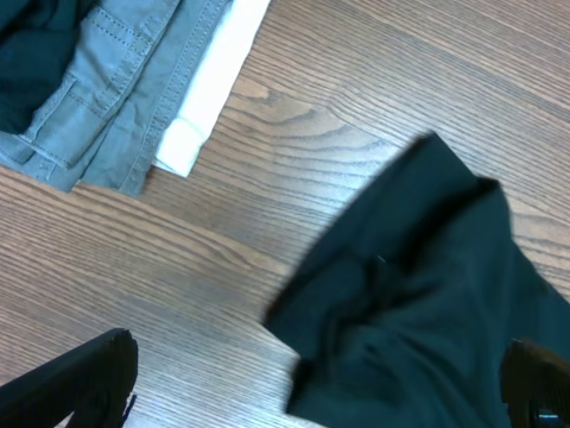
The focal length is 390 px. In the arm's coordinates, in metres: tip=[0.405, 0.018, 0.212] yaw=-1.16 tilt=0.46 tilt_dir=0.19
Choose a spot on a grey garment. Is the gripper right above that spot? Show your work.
Grey garment: pixel (92, 137)
Going straight down, the gripper lands at: (290, 254)
Offset right in the image ~ -0.127 m
Offset up in the image ~ 0.079 m
Image right, in the arm's axes = (cos(yaw), sin(yaw)) = (cos(-1.16), sin(-1.16)) = (0.399, -0.917)
Image up, in the arm's axes = (-sin(yaw), cos(yaw)) = (0.917, 0.399)
Move = offset right * image right + offset up * image up = -0.127 * (0.399, -0.917) + 0.079 * (0.917, 0.399) = (0.022, 0.148) m
New position = tip + move = (0.405, 0.018) + (0.022, 0.148) = (0.427, 0.166) m
Distance to move = sqrt(0.022**2 + 0.148**2) = 0.150 m
Lined up (within 0.02 m)? 0.150 >= 0.02, so no
